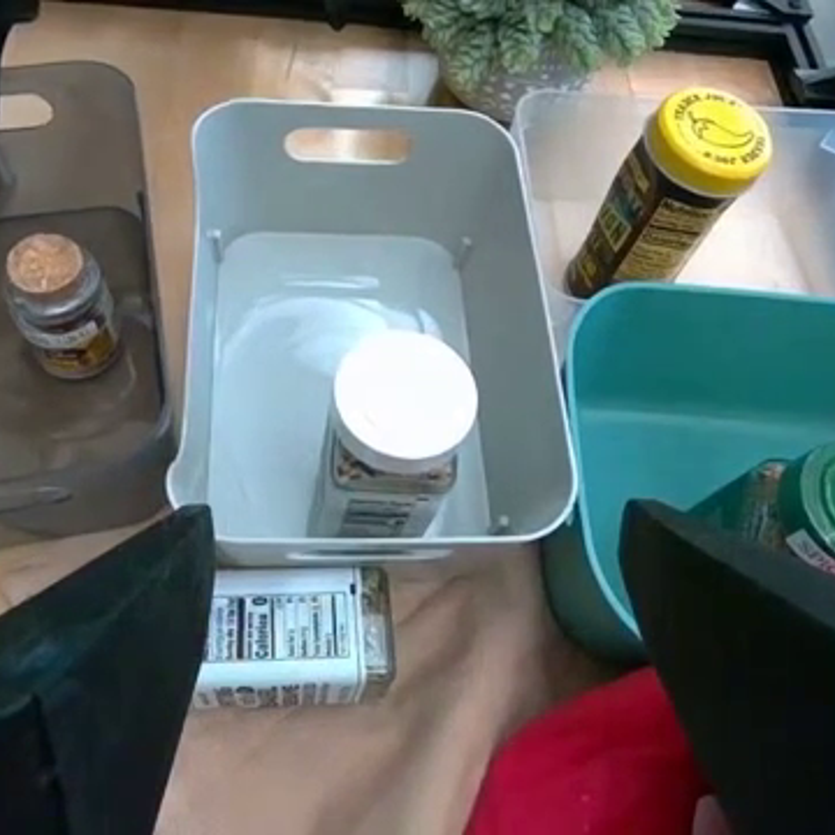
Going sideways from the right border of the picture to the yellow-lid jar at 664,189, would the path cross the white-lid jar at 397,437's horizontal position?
No.
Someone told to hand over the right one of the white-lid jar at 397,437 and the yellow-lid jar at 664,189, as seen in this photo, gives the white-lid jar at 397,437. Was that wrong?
Yes.
